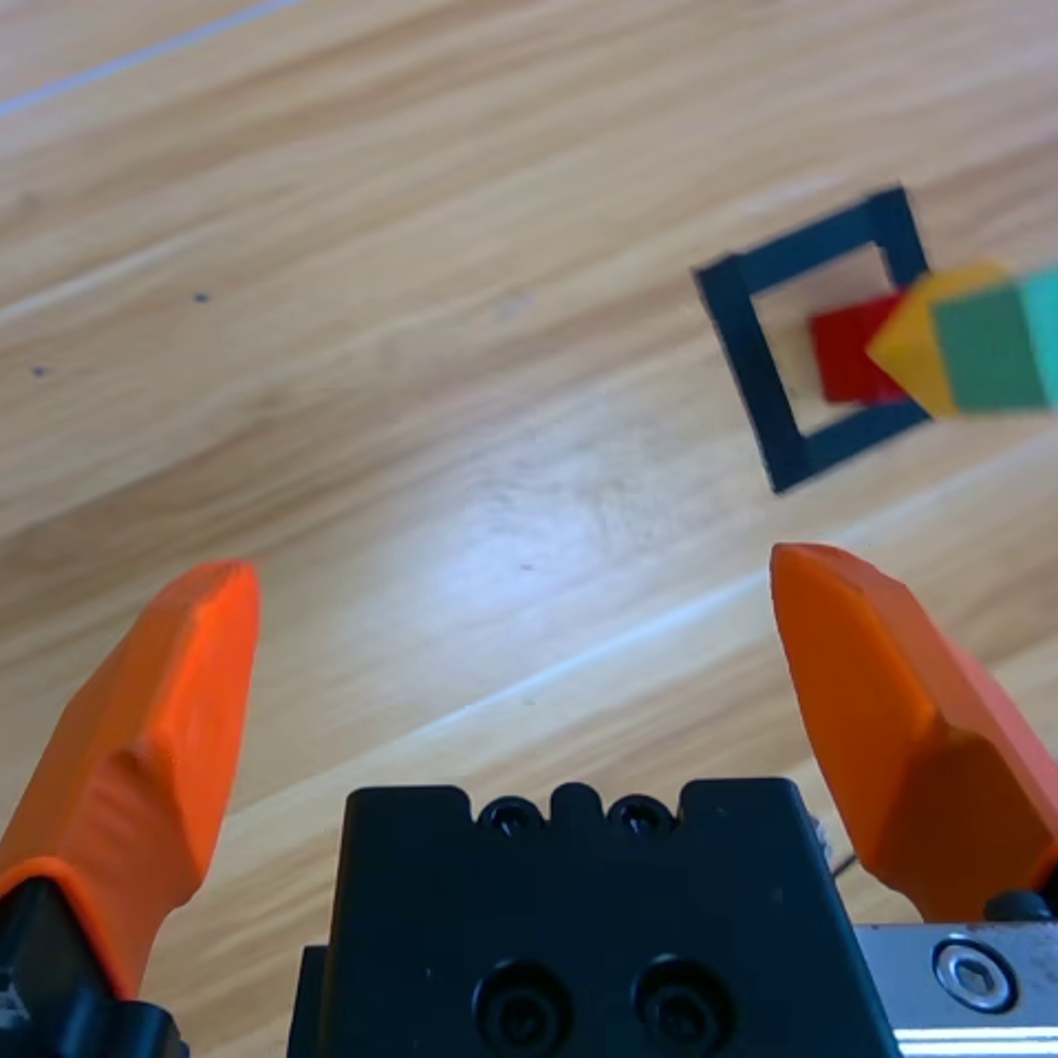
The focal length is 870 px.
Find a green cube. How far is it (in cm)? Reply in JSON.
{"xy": [1045, 340], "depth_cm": 25.9}
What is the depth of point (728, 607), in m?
0.378
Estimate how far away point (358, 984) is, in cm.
6.4
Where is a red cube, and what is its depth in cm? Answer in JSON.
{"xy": [845, 331], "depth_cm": 35.5}
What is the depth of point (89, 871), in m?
0.082
